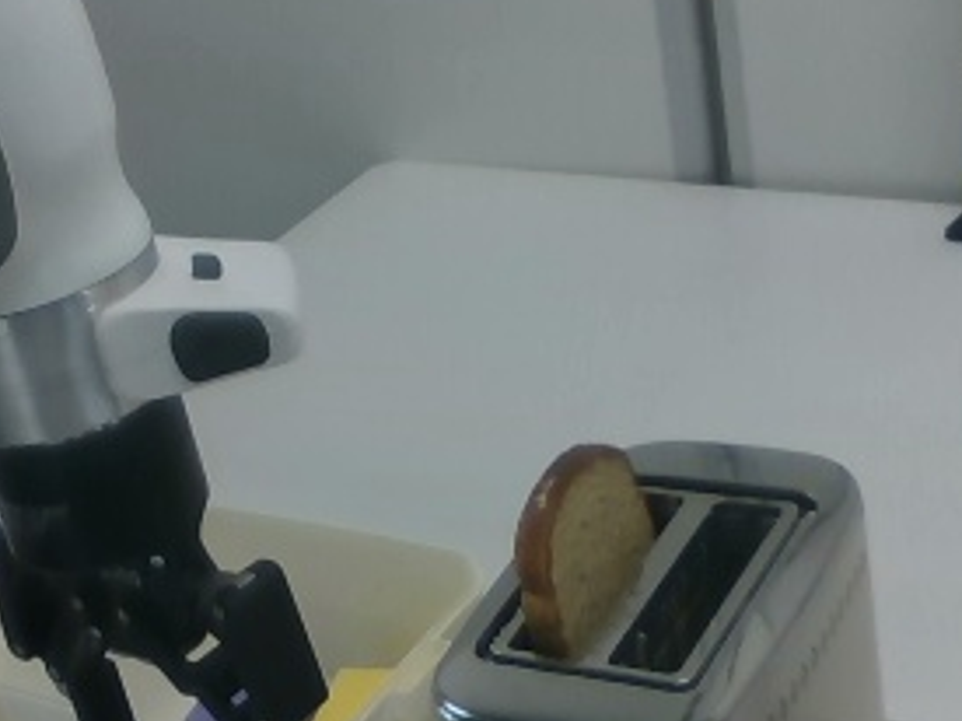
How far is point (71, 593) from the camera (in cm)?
77.4
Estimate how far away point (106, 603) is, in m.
0.776
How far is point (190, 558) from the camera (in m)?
0.746
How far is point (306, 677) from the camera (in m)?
0.749
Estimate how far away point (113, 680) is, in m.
0.841
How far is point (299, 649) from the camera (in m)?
0.745
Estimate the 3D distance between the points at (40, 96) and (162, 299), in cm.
7.7
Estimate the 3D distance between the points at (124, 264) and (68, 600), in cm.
14.3
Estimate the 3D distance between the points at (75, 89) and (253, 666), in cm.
20.3
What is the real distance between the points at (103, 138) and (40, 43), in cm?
4.1
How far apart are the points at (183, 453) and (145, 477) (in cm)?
2.1
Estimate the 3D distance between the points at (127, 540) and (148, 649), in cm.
5.0
